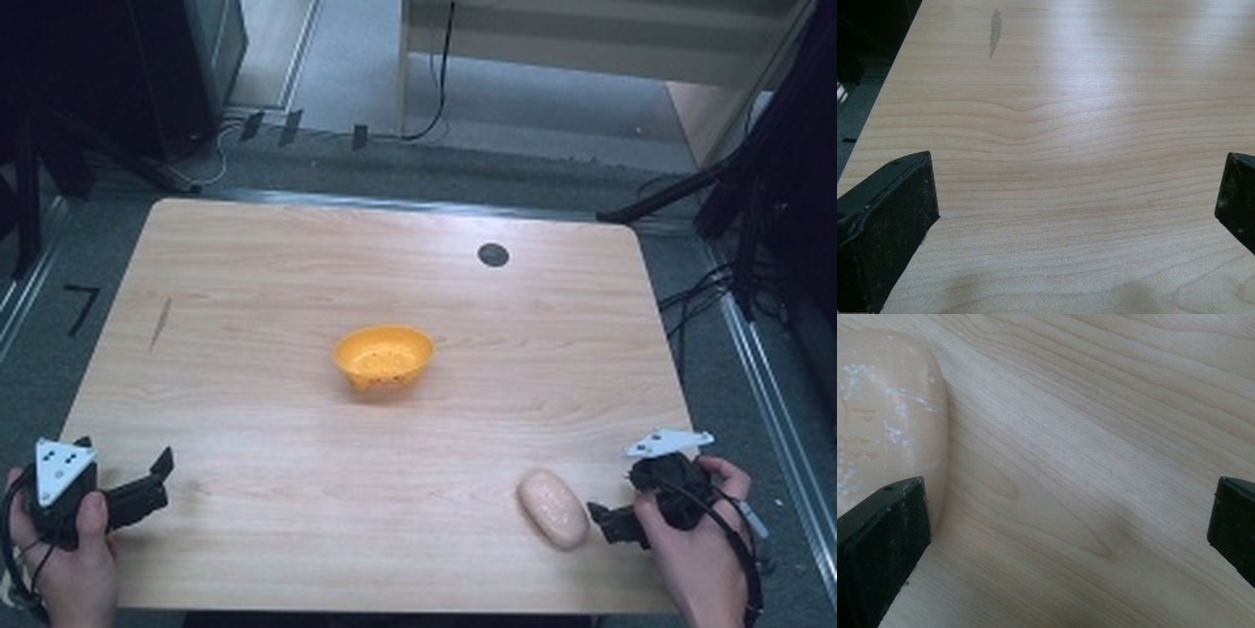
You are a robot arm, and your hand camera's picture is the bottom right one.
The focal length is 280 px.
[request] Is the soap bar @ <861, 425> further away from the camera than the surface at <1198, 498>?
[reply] No.
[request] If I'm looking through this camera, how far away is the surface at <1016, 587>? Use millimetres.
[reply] 119
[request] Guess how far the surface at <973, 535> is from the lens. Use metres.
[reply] 0.121
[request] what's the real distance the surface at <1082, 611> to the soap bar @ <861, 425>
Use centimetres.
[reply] 11.2
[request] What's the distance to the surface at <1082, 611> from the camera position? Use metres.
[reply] 0.119
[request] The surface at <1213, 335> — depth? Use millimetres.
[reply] 144
